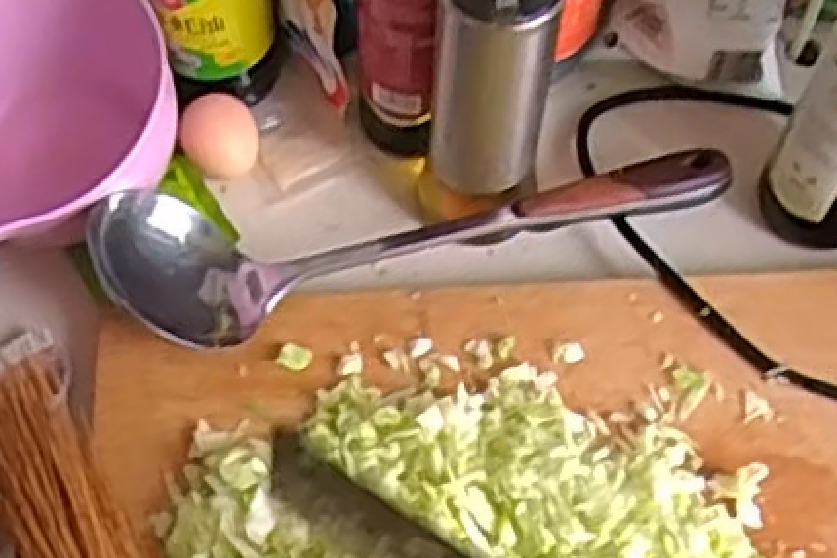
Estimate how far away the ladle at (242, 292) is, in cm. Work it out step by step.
Opposite edges: (87, 236), (730, 188)
True size: about 32.8 cm
Size in the image = sqrt((730 - 87)^2 + (236 - 188)^2) = 645 px
Focal length: about 1180 px
Distance = focal length * true size / size in the image = 1180 * 32.8 / 645 = 60.0 cm
